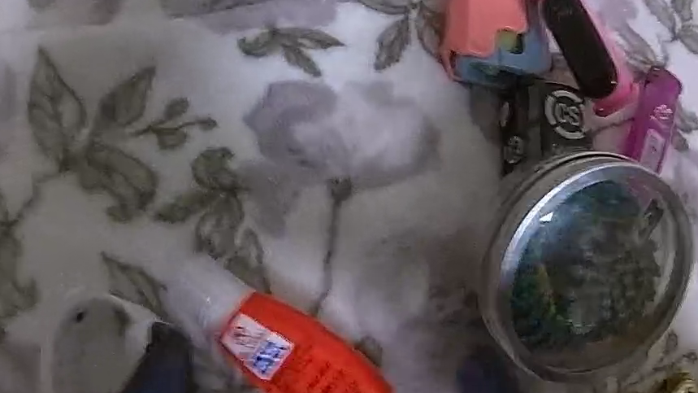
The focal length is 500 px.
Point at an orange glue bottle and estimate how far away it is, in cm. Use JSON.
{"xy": [279, 346], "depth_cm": 13.6}
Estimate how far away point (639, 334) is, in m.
0.13
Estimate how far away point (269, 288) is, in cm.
16.1
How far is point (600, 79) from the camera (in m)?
0.16
